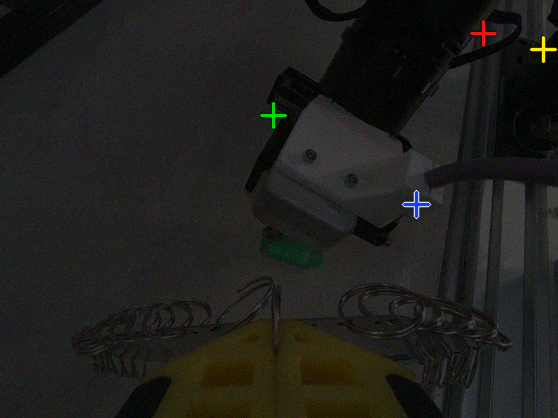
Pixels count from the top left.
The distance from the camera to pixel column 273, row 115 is 32 centimetres.
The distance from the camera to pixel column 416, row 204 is 12 centimetres.
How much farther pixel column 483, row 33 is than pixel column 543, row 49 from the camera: 10 centimetres.
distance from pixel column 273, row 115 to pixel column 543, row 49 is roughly 27 centimetres
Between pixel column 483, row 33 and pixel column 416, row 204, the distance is 42 centimetres.
